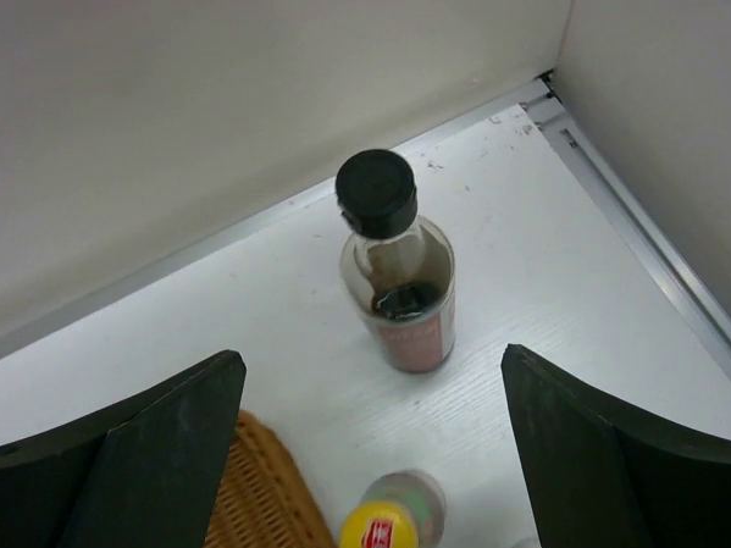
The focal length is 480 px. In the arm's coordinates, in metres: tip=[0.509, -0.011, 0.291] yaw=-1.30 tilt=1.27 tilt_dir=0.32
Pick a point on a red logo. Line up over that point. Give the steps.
Red logo: at (376, 542)
Going straight down, the gripper lands at: (428, 443)
Offset right in the picture ~ -0.011 m
Offset up in the picture ~ -0.058 m
Picture right, in the arm's axes = (cos(yaw), sin(yaw)) = (cos(-1.30), sin(-1.30)) = (0.267, -0.964)
Picture up, in the arm's axes = (-sin(yaw), cos(yaw)) = (0.964, 0.267)
Move = offset right * picture right + offset up * picture up = -0.011 * (0.267, -0.964) + (-0.058) * (0.964, 0.267) = (-0.059, -0.005) m
Target = tip + move = (0.509, -0.011) + (-0.059, -0.005) = (0.450, -0.016) m
Length of the move = sqrt((-0.059)**2 + (-0.005)**2) = 0.059 m
Lined up already (within 0.02 m)? 0.059 >= 0.02, so no
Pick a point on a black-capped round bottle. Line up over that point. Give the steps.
Black-capped round bottle: at (398, 269)
Going straight down, the gripper lands at: (428, 443)
Offset right in the picture ~ 0.002 m
Offset up in the picture ~ 0.060 m
Picture right, in the arm's axes = (cos(yaw), sin(yaw)) = (cos(-1.30), sin(-1.30)) = (0.267, -0.964)
Picture up, in the arm's axes = (-sin(yaw), cos(yaw)) = (0.964, 0.267)
Move = offset right * picture right + offset up * picture up = 0.002 * (0.267, -0.964) + 0.060 * (0.964, 0.267) = (0.058, 0.014) m
Target = tip + move = (0.509, -0.011) + (0.058, 0.014) = (0.567, 0.003) m
Length of the move = sqrt(0.058**2 + 0.014**2) = 0.060 m
Lined up already (within 0.02 m)? 0.060 >= 0.02, so no
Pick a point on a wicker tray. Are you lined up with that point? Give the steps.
Wicker tray: at (267, 533)
Going straight down, the gripper lands at: (428, 443)
Offset right in the picture ~ -0.126 m
Offset up in the picture ~ -0.067 m
Picture right, in the arm's axes = (cos(yaw), sin(yaw)) = (cos(-1.30), sin(-1.30)) = (0.267, -0.964)
Picture up, in the arm's axes = (-sin(yaw), cos(yaw)) = (0.964, 0.267)
Move = offset right * picture right + offset up * picture up = -0.126 * (0.267, -0.964) + (-0.067) * (0.964, 0.267) = (-0.098, 0.104) m
Target = tip + move = (0.509, -0.011) + (-0.098, 0.104) = (0.411, 0.093) m
Length of the move = sqrt((-0.098)**2 + 0.104**2) = 0.143 m
Lined up (within 0.02 m)? 0.143 >= 0.02, so no
